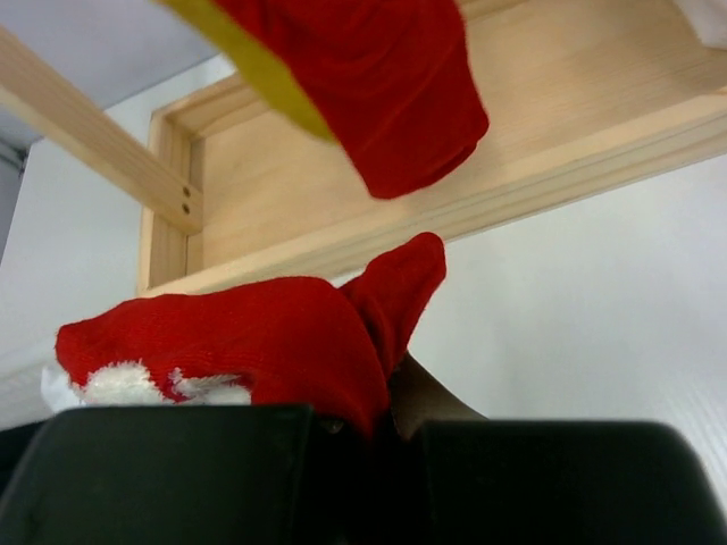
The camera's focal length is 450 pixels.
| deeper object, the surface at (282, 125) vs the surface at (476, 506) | the surface at (282, 125) |
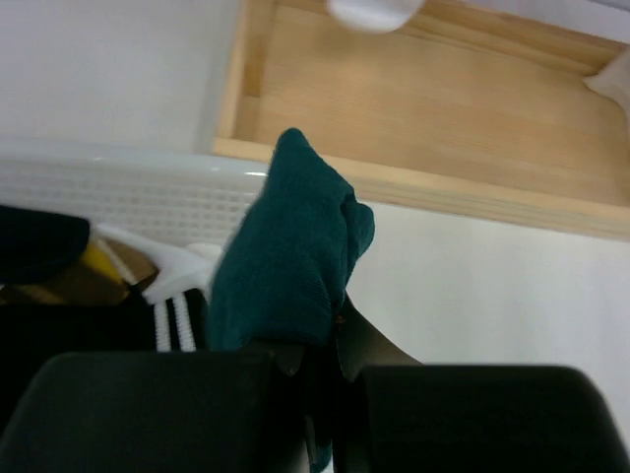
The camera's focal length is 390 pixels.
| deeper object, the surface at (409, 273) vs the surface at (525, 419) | the surface at (409, 273) |
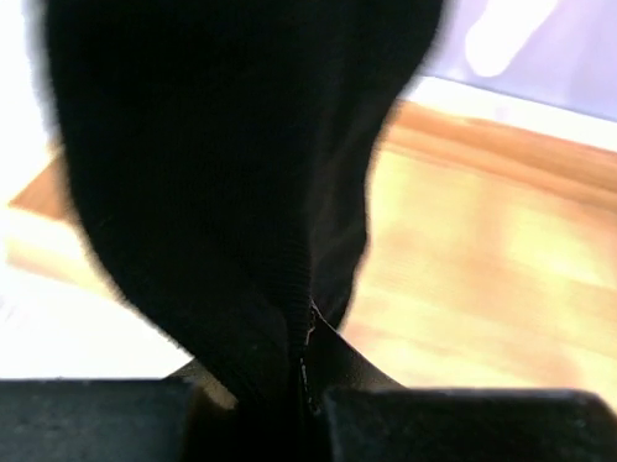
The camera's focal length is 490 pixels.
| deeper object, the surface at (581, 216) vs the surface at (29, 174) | the surface at (581, 216) |
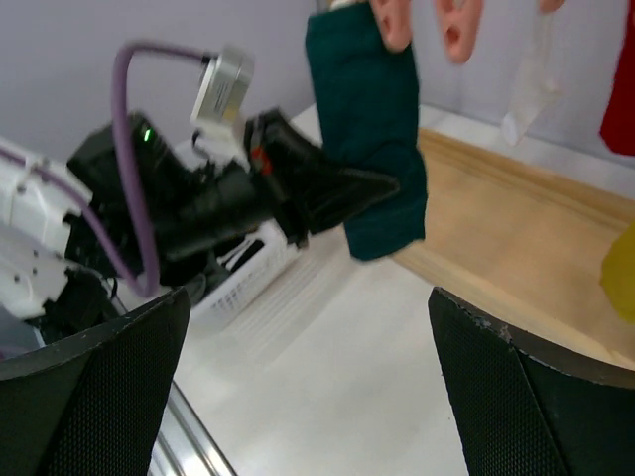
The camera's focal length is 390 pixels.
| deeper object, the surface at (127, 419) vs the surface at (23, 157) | the surface at (23, 157) |
